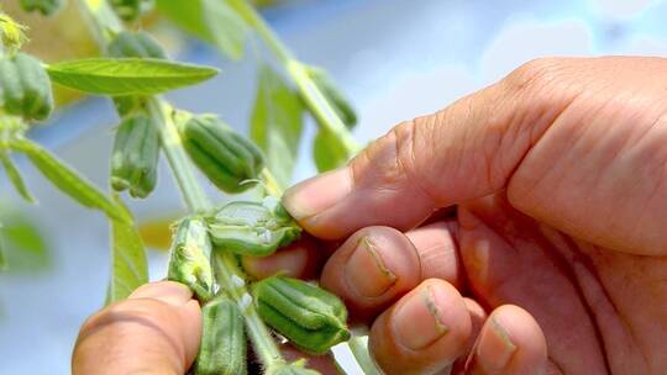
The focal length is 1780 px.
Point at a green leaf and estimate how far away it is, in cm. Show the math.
Position in the image: (127, 75)
Edges: (48, 73), (215, 74)
Size in pixels = sqrt((215 - 48)^2 + (74 - 73)^2) = 167 px
Real size ≈ 4.0 cm
Depth = focal length * real size / size in pixels = 1780 * 4.0 / 167 = 42.6 cm
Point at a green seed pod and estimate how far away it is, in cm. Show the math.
Position in the image: (302, 312)
Edges: (253, 285), (347, 338)
Size in pixels = sqrt((347 - 253)^2 + (338 - 285)^2) = 108 px
Real size ≈ 2.5 cm
Depth = focal length * real size / size in pixels = 1780 * 2.5 / 108 = 41.2 cm
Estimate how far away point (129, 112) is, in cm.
46.9
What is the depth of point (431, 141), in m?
0.470
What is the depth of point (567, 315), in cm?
49.2
